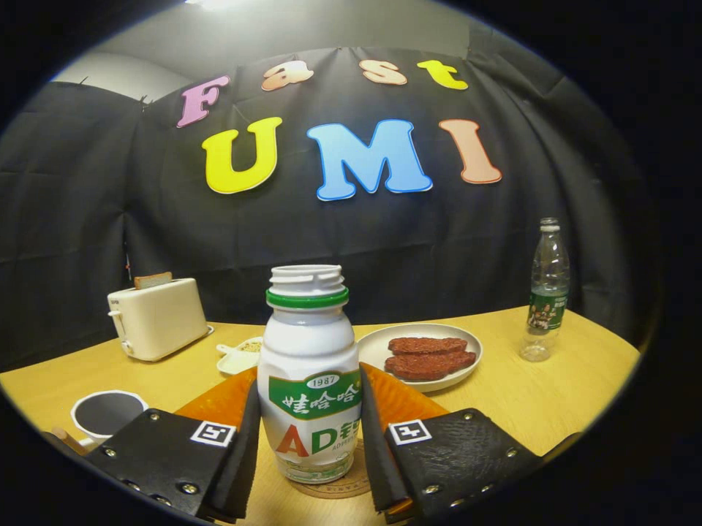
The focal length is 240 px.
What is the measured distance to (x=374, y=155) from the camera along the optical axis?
0.68 meters

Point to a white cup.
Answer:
(107, 412)

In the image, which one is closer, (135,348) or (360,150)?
(135,348)

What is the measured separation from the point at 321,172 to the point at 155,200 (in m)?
0.79

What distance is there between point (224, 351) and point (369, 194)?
1.971ft

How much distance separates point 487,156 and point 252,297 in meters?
0.99

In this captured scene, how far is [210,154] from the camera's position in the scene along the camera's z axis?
2.429 feet

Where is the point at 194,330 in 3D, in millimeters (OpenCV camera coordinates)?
(-367, 185, 462)

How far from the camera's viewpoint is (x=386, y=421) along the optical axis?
80 millimetres

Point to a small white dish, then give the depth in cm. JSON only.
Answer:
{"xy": [239, 358], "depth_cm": 34.1}

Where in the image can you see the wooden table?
(535,402)

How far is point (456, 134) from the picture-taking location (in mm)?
660

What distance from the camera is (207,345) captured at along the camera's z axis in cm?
42.7

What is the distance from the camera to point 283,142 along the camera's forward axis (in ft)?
2.31

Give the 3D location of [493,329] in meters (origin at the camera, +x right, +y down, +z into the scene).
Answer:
(0.296, 0.149, 0.410)

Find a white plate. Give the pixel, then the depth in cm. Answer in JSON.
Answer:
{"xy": [372, 350], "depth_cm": 36.1}

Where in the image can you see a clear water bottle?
[548,288]

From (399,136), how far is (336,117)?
0.23 m

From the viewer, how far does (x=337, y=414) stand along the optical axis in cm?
9.7

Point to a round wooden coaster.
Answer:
[345,486]

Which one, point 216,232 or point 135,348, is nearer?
point 135,348

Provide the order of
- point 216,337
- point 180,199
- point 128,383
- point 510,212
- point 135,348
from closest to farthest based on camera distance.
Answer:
point 128,383 → point 135,348 → point 216,337 → point 510,212 → point 180,199

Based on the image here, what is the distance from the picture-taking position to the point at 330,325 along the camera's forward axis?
10.4 cm
